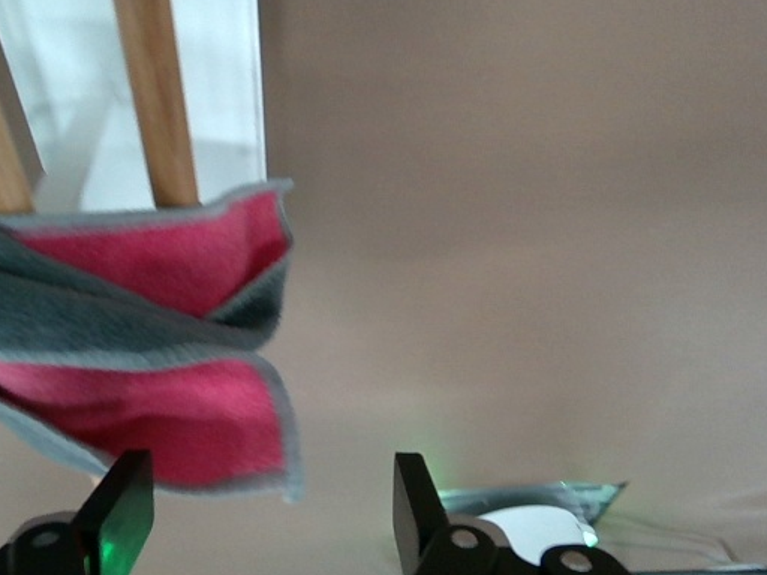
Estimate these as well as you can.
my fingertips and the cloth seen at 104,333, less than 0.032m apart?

No

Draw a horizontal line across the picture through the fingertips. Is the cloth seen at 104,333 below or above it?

Above

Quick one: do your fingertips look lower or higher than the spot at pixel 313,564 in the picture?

Higher

